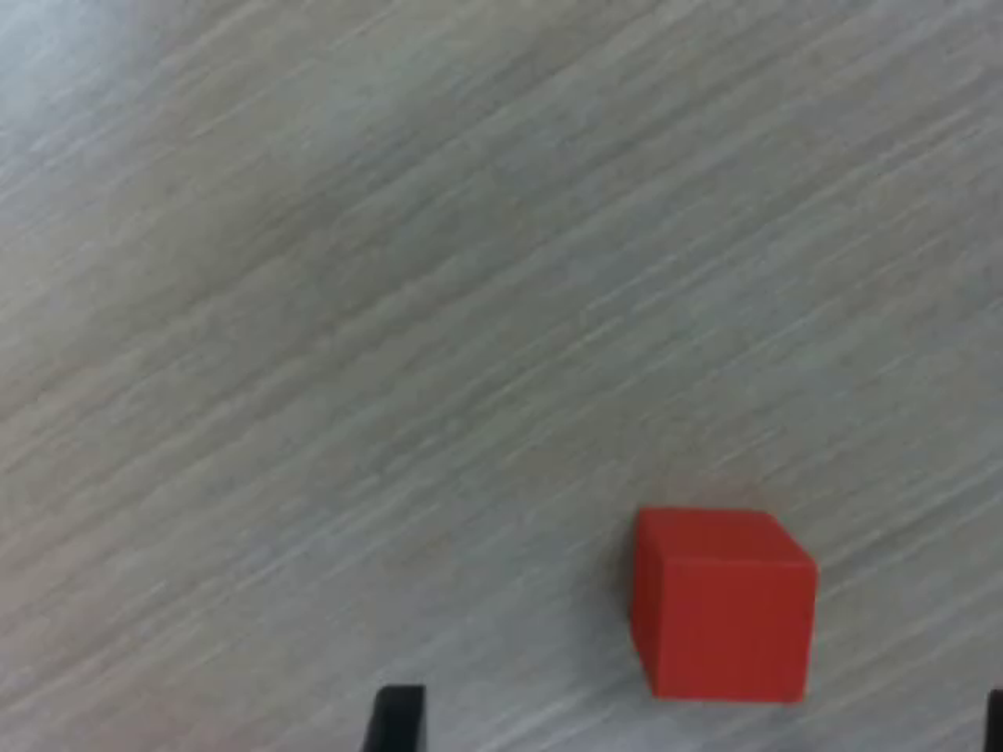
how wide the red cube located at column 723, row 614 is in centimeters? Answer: 3.3
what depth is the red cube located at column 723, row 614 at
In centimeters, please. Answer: 15.9
